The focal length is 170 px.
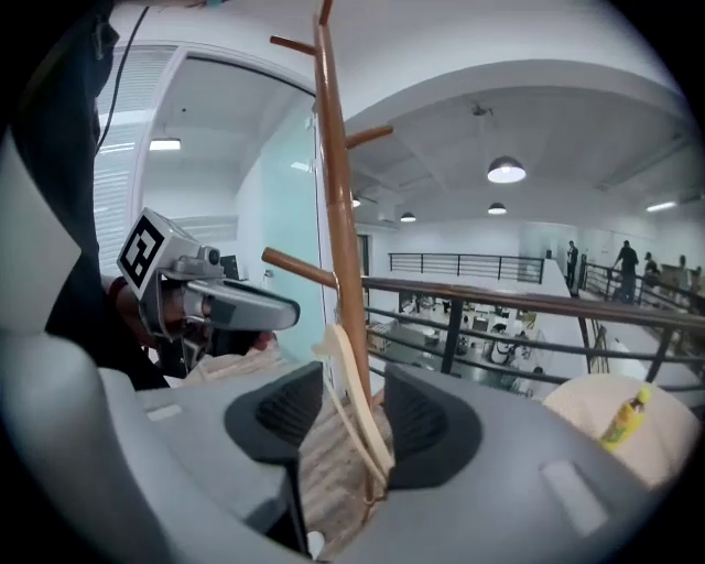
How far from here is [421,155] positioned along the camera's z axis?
345.2 centimetres

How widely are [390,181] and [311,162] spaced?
4915 mm

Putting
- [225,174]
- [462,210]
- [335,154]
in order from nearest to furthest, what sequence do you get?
[335,154]
[225,174]
[462,210]

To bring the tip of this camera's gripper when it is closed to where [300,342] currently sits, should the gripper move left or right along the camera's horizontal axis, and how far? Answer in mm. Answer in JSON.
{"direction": "left", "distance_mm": 483}

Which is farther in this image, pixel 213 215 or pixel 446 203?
pixel 446 203

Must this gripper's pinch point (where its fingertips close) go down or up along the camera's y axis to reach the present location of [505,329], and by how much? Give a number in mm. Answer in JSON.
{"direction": "down", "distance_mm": 1956}

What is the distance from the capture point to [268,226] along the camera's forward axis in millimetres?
1550

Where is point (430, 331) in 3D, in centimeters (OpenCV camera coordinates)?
(348.9, 226.4, 696.8)

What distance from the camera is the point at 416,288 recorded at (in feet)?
3.047

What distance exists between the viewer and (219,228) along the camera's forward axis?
9.044ft

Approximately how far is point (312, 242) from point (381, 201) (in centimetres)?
380.2

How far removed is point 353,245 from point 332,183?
76 mm

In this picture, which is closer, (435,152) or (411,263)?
(435,152)

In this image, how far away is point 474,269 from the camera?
576.2cm

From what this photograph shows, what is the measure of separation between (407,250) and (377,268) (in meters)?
1.646

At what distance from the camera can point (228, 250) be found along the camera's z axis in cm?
296.5

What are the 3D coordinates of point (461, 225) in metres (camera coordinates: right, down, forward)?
(4.224, -2.181, 5.672)

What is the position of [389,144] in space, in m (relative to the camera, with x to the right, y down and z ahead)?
(0.850, -3.174, 3.199)

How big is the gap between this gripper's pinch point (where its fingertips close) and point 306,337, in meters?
1.388

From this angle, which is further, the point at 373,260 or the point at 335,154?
the point at 373,260

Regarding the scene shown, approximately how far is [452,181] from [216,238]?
653.2cm

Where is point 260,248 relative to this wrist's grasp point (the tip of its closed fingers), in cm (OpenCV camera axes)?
(-108.3, -43.8, 169.6)

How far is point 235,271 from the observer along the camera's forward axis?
2485 mm

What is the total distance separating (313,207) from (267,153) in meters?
1.200

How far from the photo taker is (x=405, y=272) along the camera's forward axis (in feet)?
25.124

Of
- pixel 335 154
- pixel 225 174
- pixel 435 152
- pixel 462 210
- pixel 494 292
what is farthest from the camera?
pixel 462 210

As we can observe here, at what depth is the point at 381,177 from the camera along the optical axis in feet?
15.595
